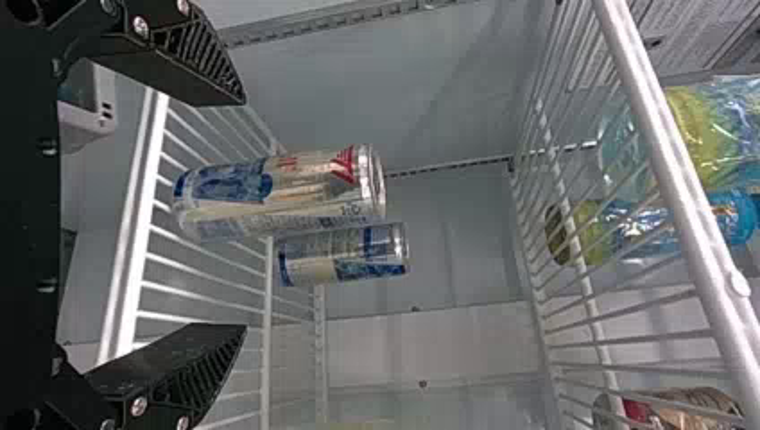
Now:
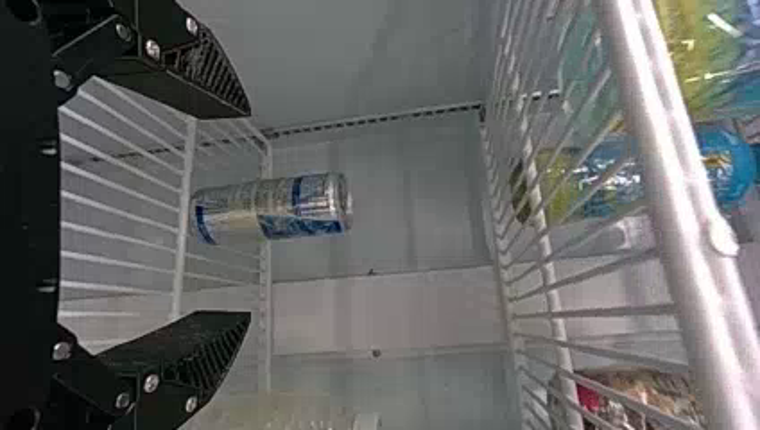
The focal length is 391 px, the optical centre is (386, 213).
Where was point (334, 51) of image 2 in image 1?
[390, 118]
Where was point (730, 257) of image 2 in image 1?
[747, 297]
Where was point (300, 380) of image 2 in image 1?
[353, 411]
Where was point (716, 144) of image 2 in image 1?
[722, 196]
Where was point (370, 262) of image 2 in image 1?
[415, 300]
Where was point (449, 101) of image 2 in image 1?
[482, 154]
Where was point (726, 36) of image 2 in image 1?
[728, 138]
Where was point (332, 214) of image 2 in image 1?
[398, 258]
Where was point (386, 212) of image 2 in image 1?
[426, 253]
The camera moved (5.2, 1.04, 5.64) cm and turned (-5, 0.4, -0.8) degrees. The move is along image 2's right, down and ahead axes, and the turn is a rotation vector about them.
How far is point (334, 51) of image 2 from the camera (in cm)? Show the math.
Match in image 1: (390, 118)
Lens distortion: small
Without the rotation = (390, 118) rotated by (5, -0.4, 0.8) degrees = (389, 81)
Shift in x = 389 − 334 = 55 px
Pixels from centre = 389 − 386 = 3 px
Depth = (focal length × move right − pixels from centre × move ahead) ÷ shift = (391 × 5.2 − 3 × 5.64) ÷ 55 = (2033.2 − 16.92) ÷ 55 = 2016.28 ÷ 55 = 36.7 cm
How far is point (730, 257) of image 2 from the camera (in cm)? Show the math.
Match in image 1: (747, 297)
Lens distortion: small
Without the rotation = (747, 297) rotated by (5, -0.4, 0.8) degrees = (736, 266)
Shift in y = 266 − 257 = 9 px, too small to triangulate
Depth ≈ 10.0 cm
